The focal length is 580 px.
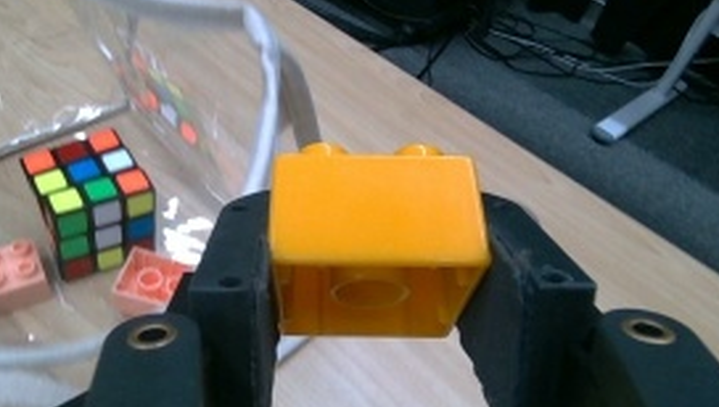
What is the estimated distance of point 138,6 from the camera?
19.0cm

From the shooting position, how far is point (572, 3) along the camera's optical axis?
211.4 centimetres

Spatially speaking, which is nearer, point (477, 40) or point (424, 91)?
point (424, 91)

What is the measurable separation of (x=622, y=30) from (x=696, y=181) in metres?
0.63

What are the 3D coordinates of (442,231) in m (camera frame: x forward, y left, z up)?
(0.083, -0.012, -0.004)

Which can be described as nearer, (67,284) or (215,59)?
(67,284)

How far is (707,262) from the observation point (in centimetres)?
138.9

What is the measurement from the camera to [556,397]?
0.251 feet

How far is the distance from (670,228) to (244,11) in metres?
1.50

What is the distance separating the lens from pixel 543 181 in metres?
0.47

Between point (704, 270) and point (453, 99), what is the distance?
4.246 ft

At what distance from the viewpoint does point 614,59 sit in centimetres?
197.1

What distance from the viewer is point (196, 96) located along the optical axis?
18.16 inches

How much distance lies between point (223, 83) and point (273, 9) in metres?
0.14

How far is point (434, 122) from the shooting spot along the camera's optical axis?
498 mm

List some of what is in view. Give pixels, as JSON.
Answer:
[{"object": "orange studded plastic brick", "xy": [376, 241]}]

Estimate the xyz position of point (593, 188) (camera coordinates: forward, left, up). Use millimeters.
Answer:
(1502, -591, 38)

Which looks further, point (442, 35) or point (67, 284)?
point (442, 35)
